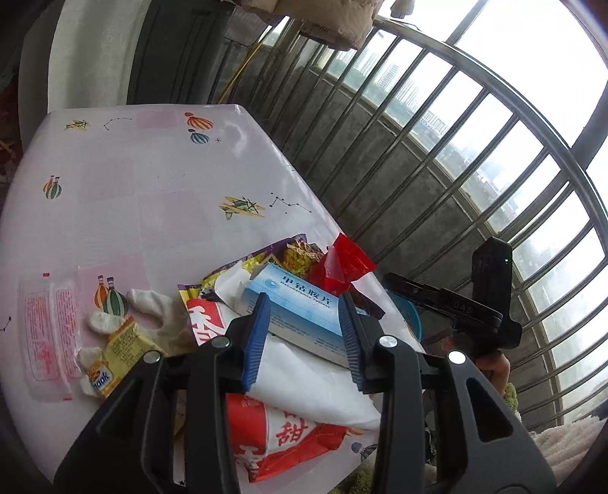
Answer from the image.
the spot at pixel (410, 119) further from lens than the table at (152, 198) Yes
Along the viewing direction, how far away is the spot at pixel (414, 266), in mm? The spot at pixel (414, 266) sits about 985 mm away.
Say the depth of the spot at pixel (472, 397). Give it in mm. I'd say 47 mm.
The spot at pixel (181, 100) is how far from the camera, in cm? Roughly 71.6 cm.
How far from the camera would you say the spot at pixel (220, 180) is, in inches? 13.9 in or so.
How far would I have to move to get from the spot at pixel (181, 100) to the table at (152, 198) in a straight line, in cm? Approximately 73.6 cm.
